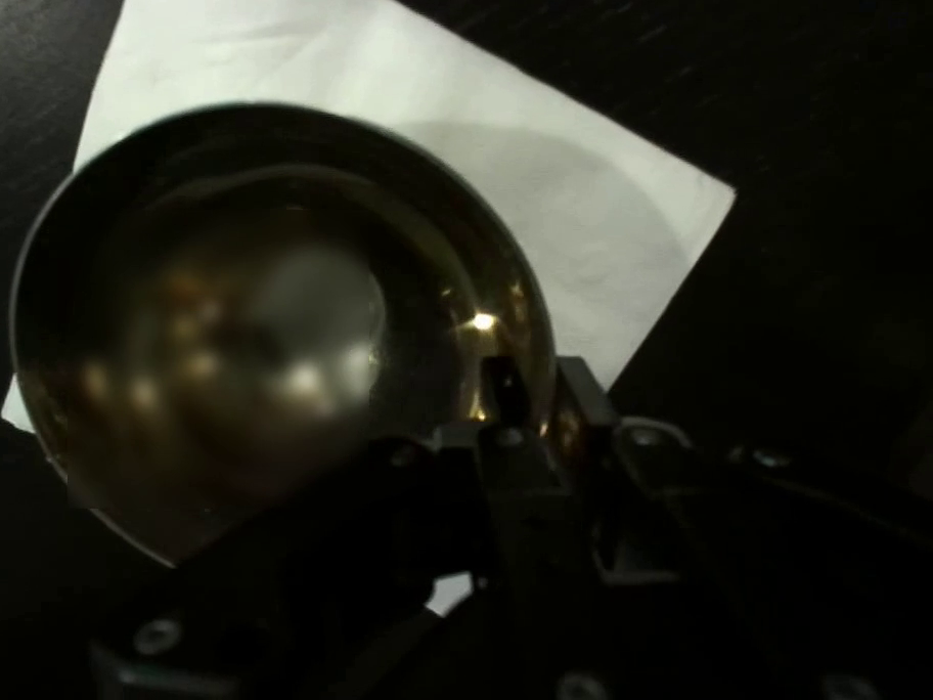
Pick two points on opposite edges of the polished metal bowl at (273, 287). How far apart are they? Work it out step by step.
Physical span ≈ 11.0 cm
Edge pixels: (23, 396), (497, 217)
Apparent span = sqrt((497 - 23)^2 + (396 - 217)^2) = 507 px
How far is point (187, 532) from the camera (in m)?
0.177
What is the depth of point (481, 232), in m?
0.159
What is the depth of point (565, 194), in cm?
20.4
